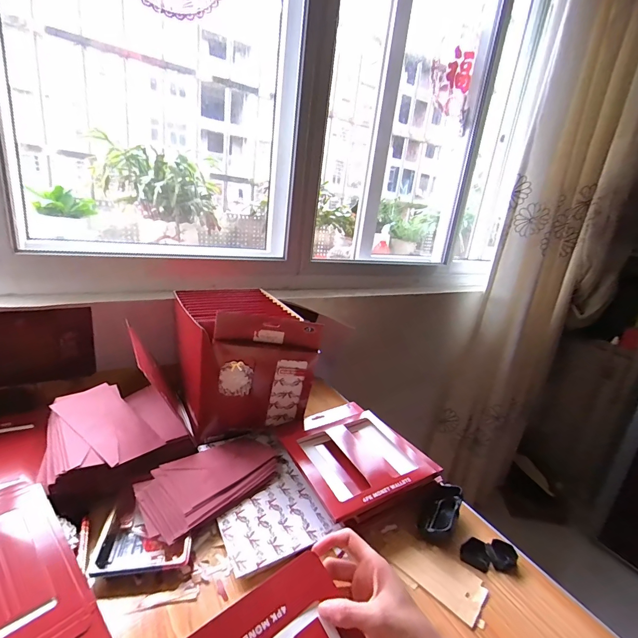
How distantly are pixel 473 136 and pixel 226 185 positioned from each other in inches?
35.45

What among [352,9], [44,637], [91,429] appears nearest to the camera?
[44,637]

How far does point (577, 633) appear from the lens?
0.430m

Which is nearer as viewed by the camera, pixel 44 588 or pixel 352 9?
pixel 44 588

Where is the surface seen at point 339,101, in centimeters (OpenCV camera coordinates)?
(9.0, -95.5, 154.3)

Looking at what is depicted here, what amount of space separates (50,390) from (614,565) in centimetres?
206.7

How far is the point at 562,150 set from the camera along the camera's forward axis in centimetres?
109.9

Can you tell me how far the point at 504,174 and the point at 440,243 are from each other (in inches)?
14.31

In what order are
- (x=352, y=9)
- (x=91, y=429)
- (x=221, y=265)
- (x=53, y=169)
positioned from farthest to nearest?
(x=352, y=9) → (x=53, y=169) → (x=221, y=265) → (x=91, y=429)

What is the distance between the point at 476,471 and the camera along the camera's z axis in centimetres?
150.5

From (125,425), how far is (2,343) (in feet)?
1.002

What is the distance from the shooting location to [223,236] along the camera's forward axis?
56.40 inches

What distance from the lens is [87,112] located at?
1129mm

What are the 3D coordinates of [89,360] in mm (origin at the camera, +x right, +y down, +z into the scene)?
(-481, 88, 737)

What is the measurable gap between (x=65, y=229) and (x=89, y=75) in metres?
0.486

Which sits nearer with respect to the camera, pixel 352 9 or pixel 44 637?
pixel 44 637

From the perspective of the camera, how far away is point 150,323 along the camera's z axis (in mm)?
751

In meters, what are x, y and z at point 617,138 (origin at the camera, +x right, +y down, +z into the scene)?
(0.984, -0.593, 1.159)

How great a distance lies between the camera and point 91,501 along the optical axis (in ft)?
1.658

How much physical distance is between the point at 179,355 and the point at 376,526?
523mm

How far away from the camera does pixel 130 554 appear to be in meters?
0.458

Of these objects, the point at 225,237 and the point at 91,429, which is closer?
the point at 91,429

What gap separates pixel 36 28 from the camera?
39.11 inches
